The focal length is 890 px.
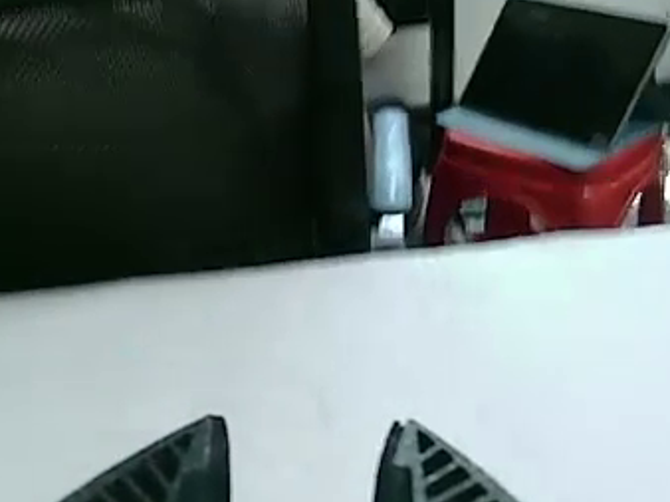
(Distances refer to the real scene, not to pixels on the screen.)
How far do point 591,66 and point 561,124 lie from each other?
0.090m

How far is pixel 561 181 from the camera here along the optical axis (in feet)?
4.218

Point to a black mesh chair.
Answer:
(54, 127)

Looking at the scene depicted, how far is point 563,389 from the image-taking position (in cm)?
40.5

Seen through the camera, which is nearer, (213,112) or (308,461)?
(308,461)

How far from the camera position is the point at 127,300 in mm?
485

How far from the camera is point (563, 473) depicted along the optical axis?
0.361 m

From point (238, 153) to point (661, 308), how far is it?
288 millimetres

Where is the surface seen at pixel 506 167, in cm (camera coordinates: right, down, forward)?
(24.9, -12.0, 133.3)

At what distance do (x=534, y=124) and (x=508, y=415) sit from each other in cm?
103.7

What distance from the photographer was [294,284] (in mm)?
489

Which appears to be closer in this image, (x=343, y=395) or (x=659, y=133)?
(x=343, y=395)

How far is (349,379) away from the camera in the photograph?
41.7 cm

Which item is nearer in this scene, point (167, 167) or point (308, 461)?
point (308, 461)

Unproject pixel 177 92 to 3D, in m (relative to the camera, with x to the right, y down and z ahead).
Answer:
(-0.097, -0.097, 0.549)

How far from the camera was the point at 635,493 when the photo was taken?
0.351 meters

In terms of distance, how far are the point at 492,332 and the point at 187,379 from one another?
151 millimetres

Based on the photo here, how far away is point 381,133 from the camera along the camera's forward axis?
0.915m
